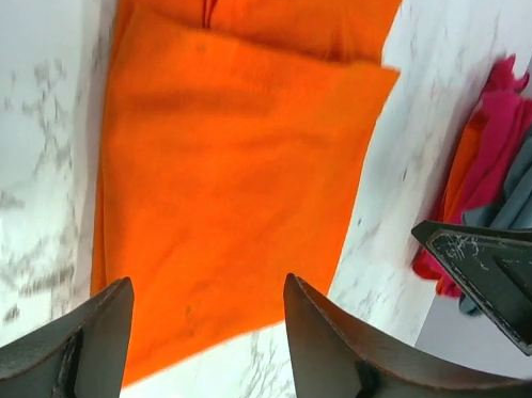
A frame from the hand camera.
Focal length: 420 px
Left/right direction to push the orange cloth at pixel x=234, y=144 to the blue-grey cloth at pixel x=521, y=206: right.
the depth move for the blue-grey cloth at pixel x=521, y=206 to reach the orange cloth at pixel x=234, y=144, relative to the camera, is closer
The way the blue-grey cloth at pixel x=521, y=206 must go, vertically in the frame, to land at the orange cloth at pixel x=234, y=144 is up.
